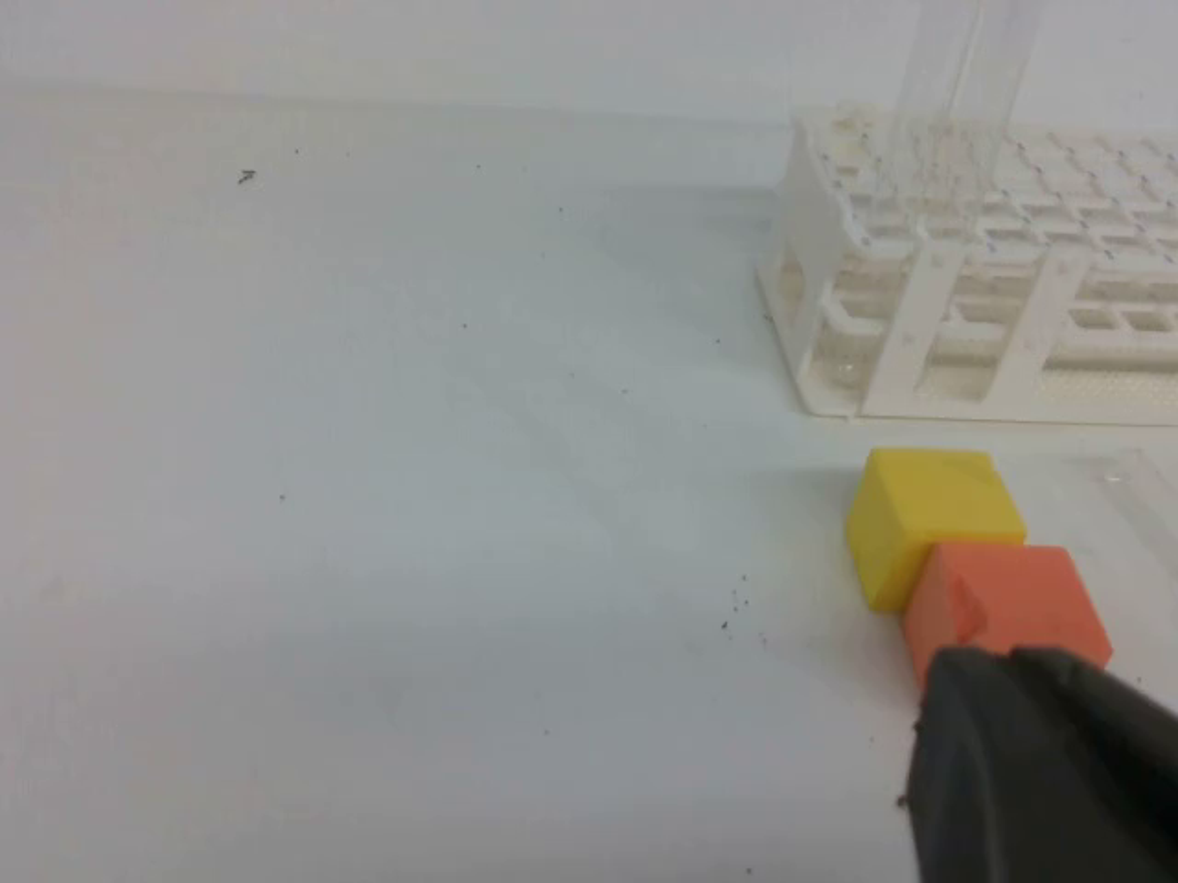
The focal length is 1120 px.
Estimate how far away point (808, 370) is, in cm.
38.6
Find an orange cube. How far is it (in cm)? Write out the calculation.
Position in the image: (1004, 596)
Edges: (904, 619), (1089, 597)
Size in pixels = √((1089 - 904)² + (619 - 597)²) = 186 px
Actual size ≈ 4.5 cm
Depth = focal length × actual size / size in pixels = 1120 × 4.5 / 186 = 27.1 cm
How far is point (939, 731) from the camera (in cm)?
10.8
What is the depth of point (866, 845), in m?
0.241
